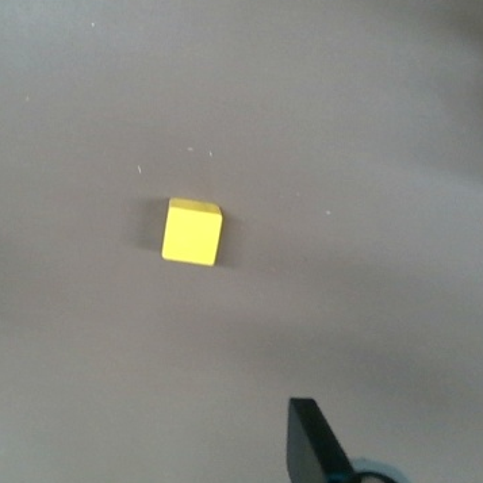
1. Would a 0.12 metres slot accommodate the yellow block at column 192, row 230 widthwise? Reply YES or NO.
YES
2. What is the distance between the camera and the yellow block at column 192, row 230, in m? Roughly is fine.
0.49
